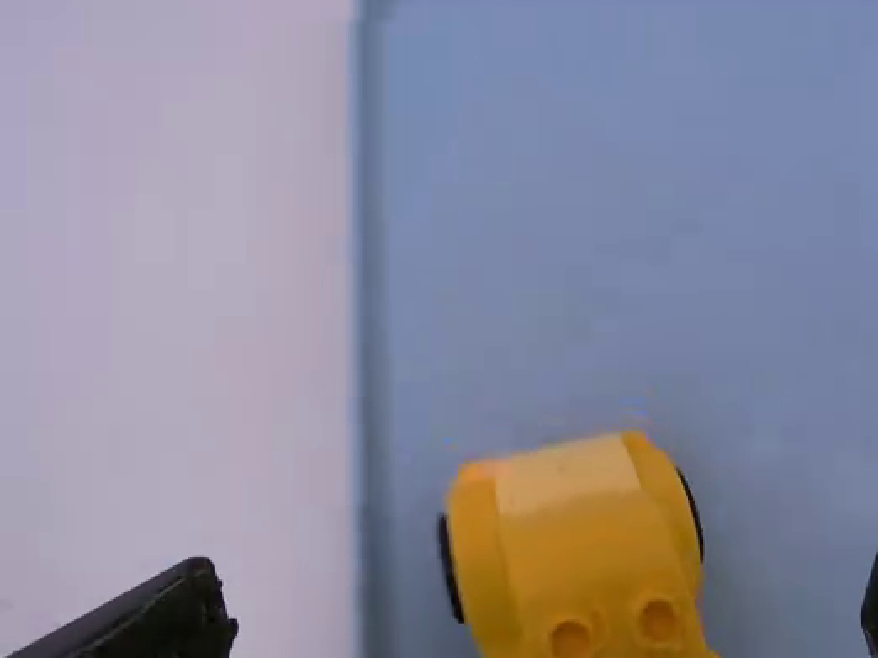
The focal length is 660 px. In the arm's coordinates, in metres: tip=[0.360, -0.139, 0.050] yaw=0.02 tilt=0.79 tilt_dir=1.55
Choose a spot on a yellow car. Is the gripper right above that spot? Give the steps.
Yellow car: pixel (574, 541)
Going straight down, the gripper lands at: (540, 590)
Gap right in the picture ≈ 0.006 m
Gap up in the picture ≈ 0.009 m
Picture right, in the arm's axes = (cos(yaw), sin(yaw)) = (cos(0.02), sin(0.02)) = (1.000, 0.020)
Picture up, in the arm's axes = (-sin(yaw), cos(yaw)) = (-0.020, 1.000)
Move = gap right × picture right + gap up × picture up = 0.006 × (1.000, 0.020) + 0.009 × (-0.020, 1.000) = (0.006, 0.009) m
Target = tip + move = (0.360, -0.139) + (0.006, 0.009) = (0.366, -0.130) m
Distance to move = √(0.006² + 0.009²) = 0.011 m
Lined up (within 0.02 m)? 0.011 < 0.02, so yes
